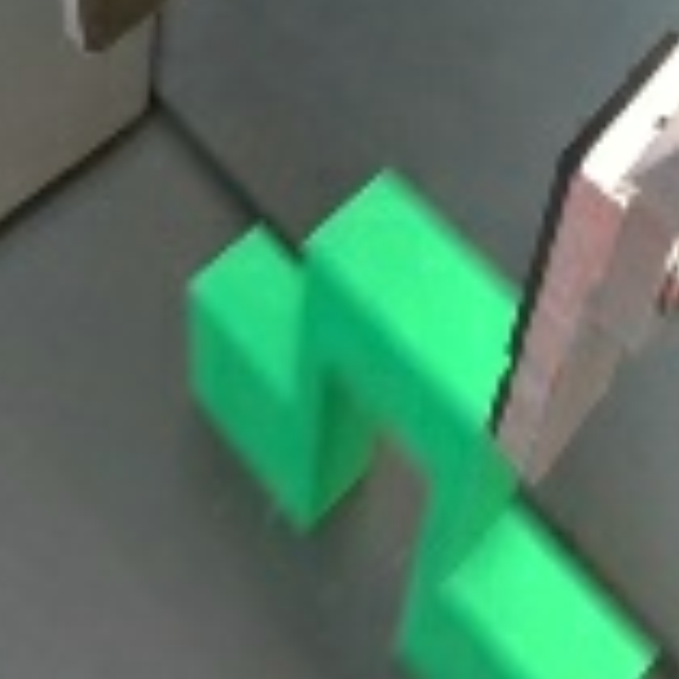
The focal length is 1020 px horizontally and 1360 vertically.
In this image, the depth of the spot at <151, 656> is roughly 31 centimetres.
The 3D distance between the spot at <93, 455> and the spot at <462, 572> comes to 13 centimetres.
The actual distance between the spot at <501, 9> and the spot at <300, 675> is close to 18 centimetres.
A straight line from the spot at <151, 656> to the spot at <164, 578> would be 2 centimetres long.
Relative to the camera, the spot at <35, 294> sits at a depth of 38 centimetres.
